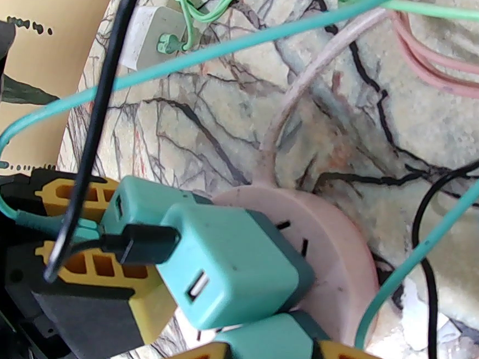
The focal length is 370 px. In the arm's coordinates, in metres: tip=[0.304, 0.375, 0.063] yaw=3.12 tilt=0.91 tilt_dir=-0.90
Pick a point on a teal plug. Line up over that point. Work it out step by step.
Teal plug: at (271, 349)
Spot straight below the gripper: (354, 300)
Gap right in the picture: about -0.009 m
Gap up in the picture: about -0.010 m
Picture right, in the arm's axes = (cos(yaw), sin(yaw)) = (cos(3.12), sin(3.12)) = (-1.000, 0.022)
Picture up, in the arm's axes = (-sin(yaw), cos(yaw)) = (-0.022, -1.000)
Move = gap right * picture right + gap up * picture up = -0.009 * (-1.000, 0.022) + (-0.010) * (-0.022, -1.000) = (0.009, 0.010) m
New position = tip + move = (0.304, 0.375) + (0.009, 0.010) = (0.313, 0.385) m
Distance to move = sqrt(0.009^2 + 0.010^2) = 0.013 m
Already lined up (within 0.02 m)? 0.013 < 0.02, so yes
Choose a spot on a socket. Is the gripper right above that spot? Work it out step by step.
Socket: at (313, 225)
Spot straight below the gripper: (354, 300)
Gap right in the picture: about -0.019 m
Gap up in the picture: about 0.028 m
Picture right, in the arm's axes = (cos(yaw), sin(yaw)) = (cos(3.12), sin(3.12)) = (-1.000, 0.022)
Picture up, in the arm's axes = (-sin(yaw), cos(yaw)) = (-0.022, -1.000)
Move = gap right * picture right + gap up * picture up = -0.019 * (-1.000, 0.022) + 0.028 * (-0.022, -1.000) = (0.018, -0.028) m
New position = tip + move = (0.304, 0.375) + (0.018, -0.028) = (0.322, 0.347) m
Distance to move = sqrt(0.018^2 + (-0.028)^2) = 0.033 m
Lined up (within 0.02 m)? 0.033 >= 0.02, so no
